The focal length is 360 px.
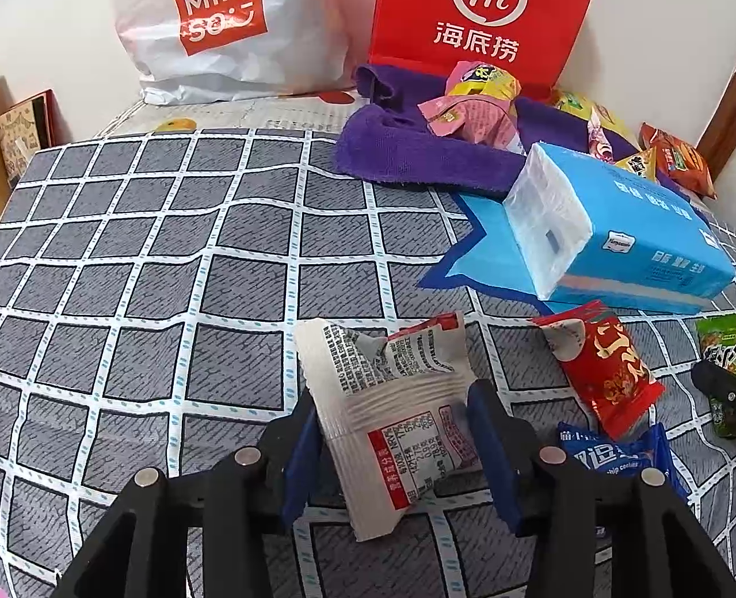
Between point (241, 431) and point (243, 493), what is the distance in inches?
1.91

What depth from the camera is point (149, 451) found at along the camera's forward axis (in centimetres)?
9.7

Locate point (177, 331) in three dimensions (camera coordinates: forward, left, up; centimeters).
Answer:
(13.0, 7.9, -1.3)

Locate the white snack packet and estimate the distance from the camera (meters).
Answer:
[392,406], 0.102 meters

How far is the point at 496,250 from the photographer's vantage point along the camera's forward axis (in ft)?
0.622

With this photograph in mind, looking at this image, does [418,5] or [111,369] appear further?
[418,5]

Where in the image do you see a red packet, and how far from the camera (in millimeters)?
(599, 371), 124 millimeters

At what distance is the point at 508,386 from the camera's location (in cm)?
13.3

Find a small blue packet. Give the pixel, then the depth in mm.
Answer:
(617,457), 95 mm

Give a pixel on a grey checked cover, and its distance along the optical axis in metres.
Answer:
[174,256], 0.157 metres

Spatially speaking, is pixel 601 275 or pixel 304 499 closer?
pixel 304 499

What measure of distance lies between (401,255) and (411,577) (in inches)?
5.57

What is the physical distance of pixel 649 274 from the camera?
0.147 m

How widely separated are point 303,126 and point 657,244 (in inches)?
10.69

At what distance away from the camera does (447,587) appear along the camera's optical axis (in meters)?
0.079

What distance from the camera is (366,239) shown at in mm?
181

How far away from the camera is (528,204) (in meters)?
0.187

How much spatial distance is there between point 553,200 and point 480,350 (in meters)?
0.090

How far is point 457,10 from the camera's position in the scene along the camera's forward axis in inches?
10.64

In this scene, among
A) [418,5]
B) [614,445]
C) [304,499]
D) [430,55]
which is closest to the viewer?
[304,499]

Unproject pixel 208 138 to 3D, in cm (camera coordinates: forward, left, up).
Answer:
(21.8, 11.7, 11.4)

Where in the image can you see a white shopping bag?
(214,3)

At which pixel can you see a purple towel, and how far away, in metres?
[404, 152], 0.196 metres
